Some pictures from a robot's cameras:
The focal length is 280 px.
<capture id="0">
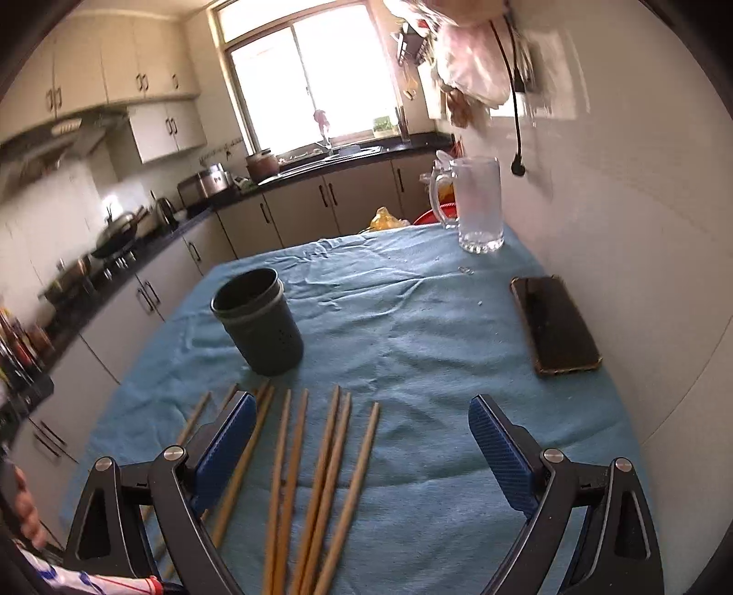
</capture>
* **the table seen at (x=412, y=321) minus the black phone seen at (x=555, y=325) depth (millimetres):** 78
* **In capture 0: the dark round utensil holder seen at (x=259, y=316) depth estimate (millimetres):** 267
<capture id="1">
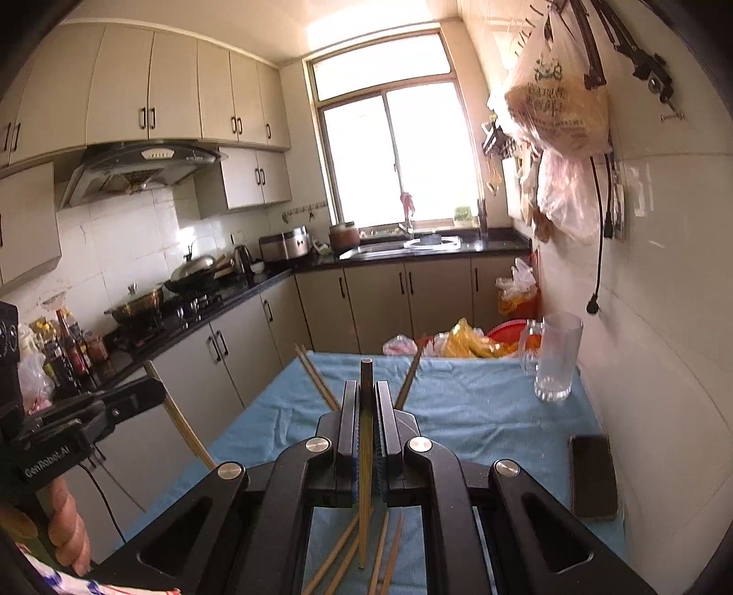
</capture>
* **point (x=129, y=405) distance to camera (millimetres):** 119
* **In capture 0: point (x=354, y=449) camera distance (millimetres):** 223
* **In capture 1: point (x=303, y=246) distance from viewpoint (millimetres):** 1811
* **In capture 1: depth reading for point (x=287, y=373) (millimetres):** 694
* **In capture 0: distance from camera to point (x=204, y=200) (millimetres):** 1465
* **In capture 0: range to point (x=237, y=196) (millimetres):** 1460
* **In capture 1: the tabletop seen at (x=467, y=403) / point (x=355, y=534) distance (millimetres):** 315
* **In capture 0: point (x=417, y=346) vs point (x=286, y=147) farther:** point (x=286, y=147)
